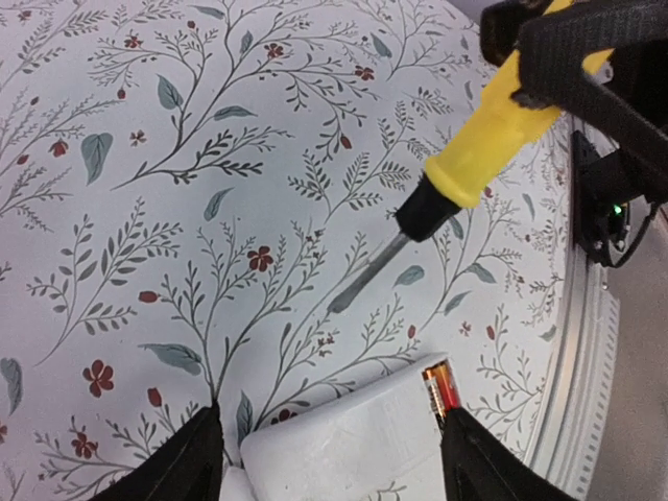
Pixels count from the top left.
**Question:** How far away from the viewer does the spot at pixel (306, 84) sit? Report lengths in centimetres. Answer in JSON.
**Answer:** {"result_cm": 24.0}

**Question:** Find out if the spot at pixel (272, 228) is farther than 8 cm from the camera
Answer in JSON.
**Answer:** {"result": true}

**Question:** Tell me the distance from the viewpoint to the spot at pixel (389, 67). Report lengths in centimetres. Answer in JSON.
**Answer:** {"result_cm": 28.3}

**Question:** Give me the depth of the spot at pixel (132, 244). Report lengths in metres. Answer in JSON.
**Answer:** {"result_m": 0.163}

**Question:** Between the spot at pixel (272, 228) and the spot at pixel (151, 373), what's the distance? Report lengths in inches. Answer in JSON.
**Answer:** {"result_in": 4.0}

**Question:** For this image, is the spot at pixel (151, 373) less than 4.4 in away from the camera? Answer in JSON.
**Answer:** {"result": false}

